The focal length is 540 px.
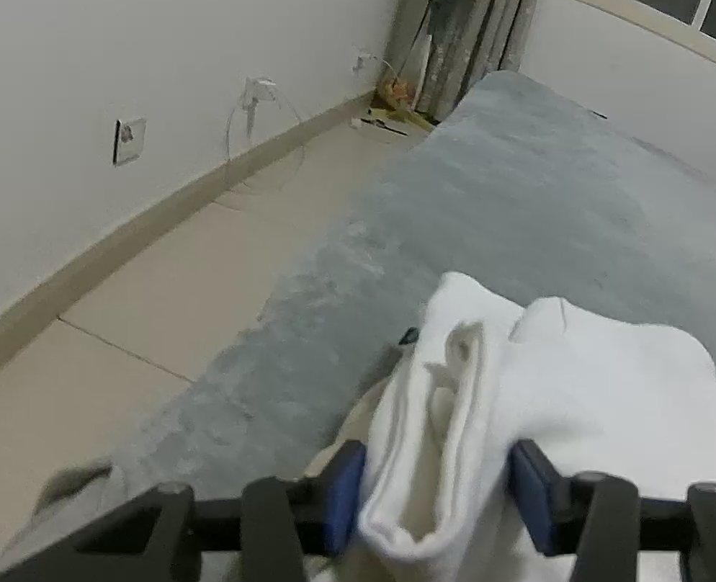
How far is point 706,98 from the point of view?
7.208 ft

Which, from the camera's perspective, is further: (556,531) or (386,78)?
(386,78)

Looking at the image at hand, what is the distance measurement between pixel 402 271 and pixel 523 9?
7.703 ft

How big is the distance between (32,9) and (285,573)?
35.79 inches

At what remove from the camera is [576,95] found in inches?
95.71

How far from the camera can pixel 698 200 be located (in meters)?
1.051

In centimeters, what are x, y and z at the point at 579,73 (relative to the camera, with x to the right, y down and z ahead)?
(107.6, -112.5, 237.9)

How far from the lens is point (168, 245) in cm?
125.7

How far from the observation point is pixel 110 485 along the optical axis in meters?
0.208

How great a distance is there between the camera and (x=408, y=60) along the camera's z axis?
7.956 ft

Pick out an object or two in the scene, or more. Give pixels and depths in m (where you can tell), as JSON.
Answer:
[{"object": "grey blanket", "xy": [606, 207], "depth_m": 0.780}, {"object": "white garment", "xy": [542, 401]}]

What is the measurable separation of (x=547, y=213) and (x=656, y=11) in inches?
92.21

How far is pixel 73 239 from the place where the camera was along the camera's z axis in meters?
0.972

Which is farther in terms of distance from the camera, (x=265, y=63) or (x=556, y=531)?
(x=265, y=63)

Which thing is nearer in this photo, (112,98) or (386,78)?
(112,98)

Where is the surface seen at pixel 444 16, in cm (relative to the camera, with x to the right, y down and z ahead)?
(36.6, -131.7, 229.1)

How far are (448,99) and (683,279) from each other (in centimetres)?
206.6

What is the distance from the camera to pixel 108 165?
998 mm
